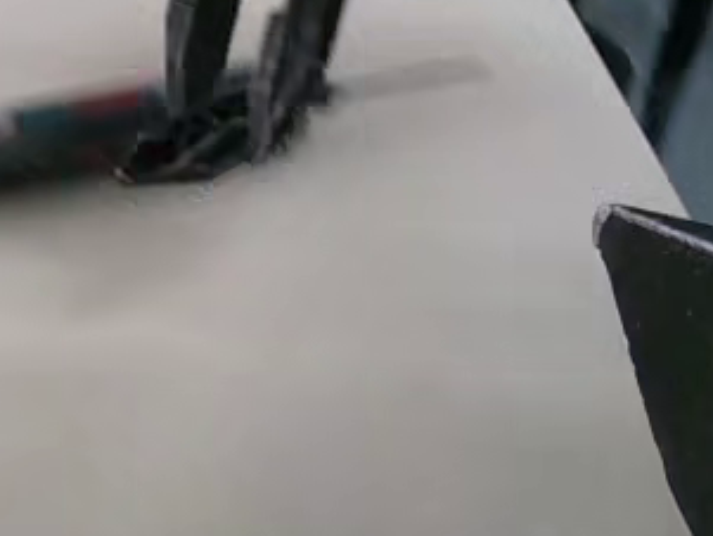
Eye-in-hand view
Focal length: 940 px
What's the depth to the point at x=704, y=252?
A. 87 millimetres
B. 181 millimetres
C. 377 millimetres
D. 42 millimetres
-> A.
Depth to the point at x=185, y=141, please.
A. 376 millimetres
B. 173 millimetres
-> A.
What's the distance from my viewpoint to the point at x=645, y=217?
A. 100 millimetres
B. 45 millimetres
C. 479 millimetres
D. 218 millimetres
-> A.
Give me the range from the camera to the point at x=337, y=15.
A. 754 millimetres
B. 328 millimetres
C. 216 millimetres
D. 497 millimetres
-> B.
